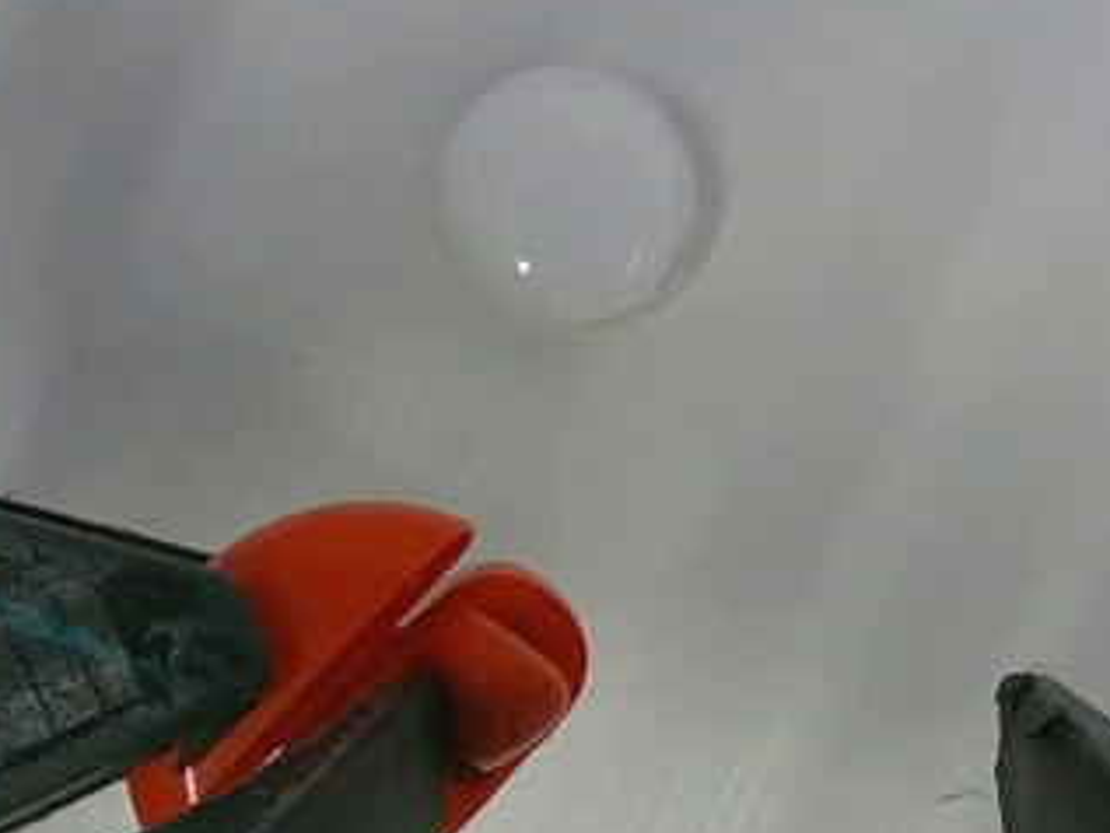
what depth is the round white disc seen at <572, 194> at
Reply in plain English.

That's 25.7 cm.

Width of the round white disc seen at <572, 194> please. Reply in plain English.

Looks like 4.9 cm.

